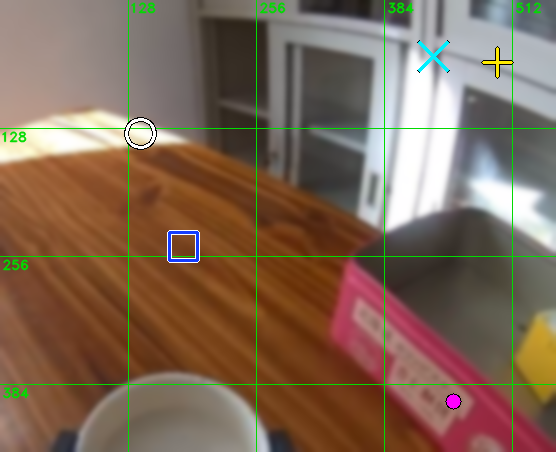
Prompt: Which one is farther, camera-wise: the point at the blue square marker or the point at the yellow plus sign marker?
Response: the point at the yellow plus sign marker

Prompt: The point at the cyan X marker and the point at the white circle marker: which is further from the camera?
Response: the point at the cyan X marker

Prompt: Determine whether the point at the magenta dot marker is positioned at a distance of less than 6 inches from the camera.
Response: no

